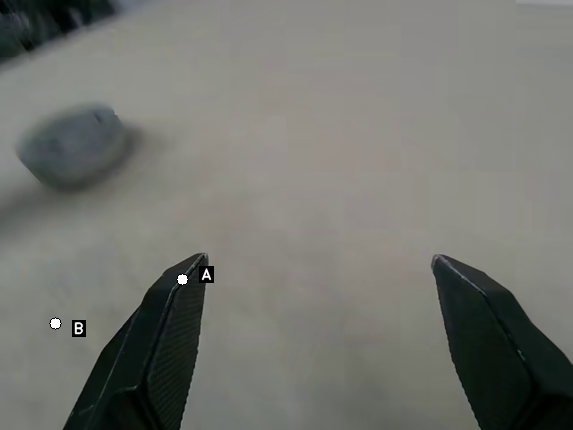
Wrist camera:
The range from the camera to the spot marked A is 8.5 cm.
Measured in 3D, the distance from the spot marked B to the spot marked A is 18.7 cm.
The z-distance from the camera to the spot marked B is 22.0 cm.
